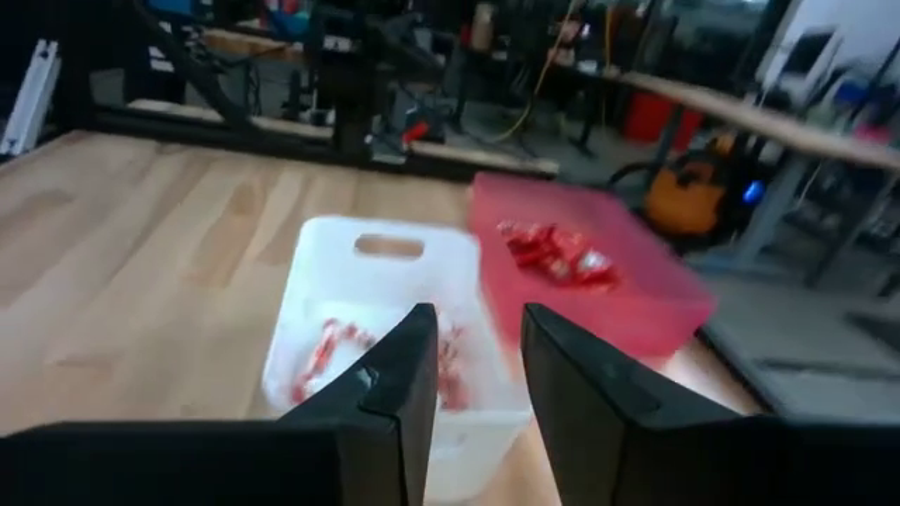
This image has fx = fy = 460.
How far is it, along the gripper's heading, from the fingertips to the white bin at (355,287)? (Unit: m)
around 0.26 meters
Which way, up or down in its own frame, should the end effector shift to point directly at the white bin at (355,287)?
down
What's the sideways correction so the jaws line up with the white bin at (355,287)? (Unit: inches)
left by 4 inches
